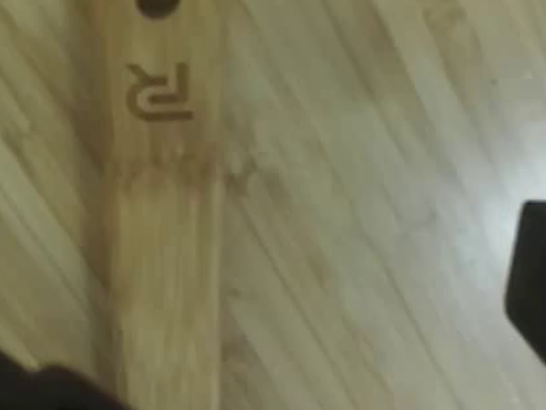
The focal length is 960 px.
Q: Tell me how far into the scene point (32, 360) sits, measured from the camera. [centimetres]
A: Looks like 21.6 cm.
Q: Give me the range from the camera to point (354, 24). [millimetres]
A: It's roughly 187 mm from the lens.
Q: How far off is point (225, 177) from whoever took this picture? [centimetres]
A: Roughly 19.9 cm.
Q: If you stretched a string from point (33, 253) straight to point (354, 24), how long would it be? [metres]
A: About 0.081 m apart.
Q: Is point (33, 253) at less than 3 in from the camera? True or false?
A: False.
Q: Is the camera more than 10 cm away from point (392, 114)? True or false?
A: True.
